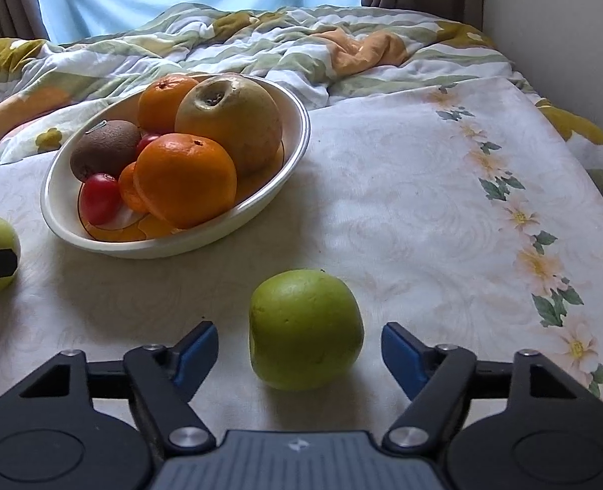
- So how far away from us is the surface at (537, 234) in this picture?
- 21.0 centimeters
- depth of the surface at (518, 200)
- 23.0 centimeters
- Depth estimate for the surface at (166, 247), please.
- 18.1 centimeters
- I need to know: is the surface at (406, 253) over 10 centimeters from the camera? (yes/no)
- Yes
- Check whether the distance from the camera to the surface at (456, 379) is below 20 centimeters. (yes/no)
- Yes
